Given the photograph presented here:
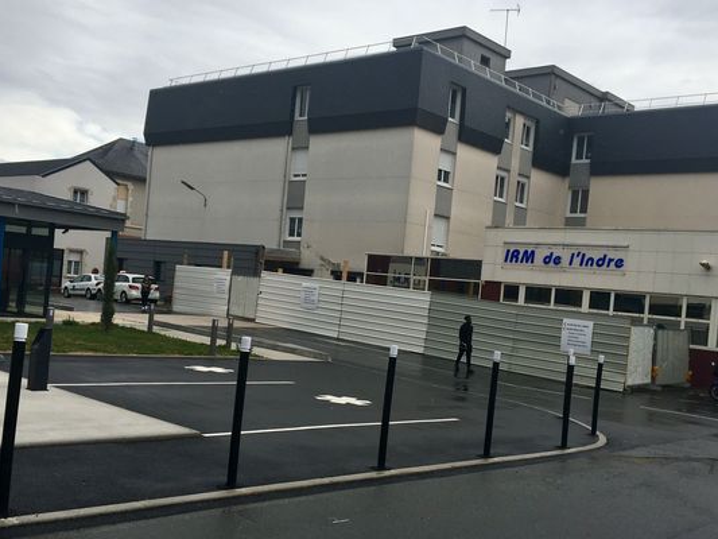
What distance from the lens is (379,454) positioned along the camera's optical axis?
8506mm

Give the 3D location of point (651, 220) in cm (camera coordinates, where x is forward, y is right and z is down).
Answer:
(4087, 1537, -258)

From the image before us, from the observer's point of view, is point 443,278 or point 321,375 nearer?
point 321,375

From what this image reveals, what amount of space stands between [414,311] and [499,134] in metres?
15.8

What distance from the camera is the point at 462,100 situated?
38.2 metres

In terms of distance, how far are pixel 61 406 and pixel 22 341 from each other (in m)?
4.55

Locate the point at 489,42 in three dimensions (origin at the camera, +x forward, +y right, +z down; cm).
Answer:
(4549, 762, -1324)

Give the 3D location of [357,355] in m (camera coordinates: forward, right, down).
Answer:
(24.00, -0.04, 2.63)

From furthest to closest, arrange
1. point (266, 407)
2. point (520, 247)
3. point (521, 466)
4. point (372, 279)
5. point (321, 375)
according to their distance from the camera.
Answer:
1. point (372, 279)
2. point (520, 247)
3. point (321, 375)
4. point (266, 407)
5. point (521, 466)

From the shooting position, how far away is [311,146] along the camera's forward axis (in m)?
39.8

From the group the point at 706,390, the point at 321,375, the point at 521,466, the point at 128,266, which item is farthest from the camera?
the point at 128,266

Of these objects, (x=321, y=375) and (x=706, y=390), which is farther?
(x=706, y=390)

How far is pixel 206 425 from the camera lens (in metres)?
9.86

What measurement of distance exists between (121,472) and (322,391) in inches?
300

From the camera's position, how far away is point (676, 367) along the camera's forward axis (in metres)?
23.4

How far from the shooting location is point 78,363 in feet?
48.2

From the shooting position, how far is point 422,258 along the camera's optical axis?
109ft

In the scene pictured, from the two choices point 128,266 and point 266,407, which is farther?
point 128,266

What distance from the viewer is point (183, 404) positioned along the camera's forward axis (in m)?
11.3

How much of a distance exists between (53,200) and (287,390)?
13.5 metres

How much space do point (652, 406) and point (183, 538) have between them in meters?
15.3

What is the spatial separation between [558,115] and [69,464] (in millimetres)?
41546

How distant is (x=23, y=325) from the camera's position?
18.6ft
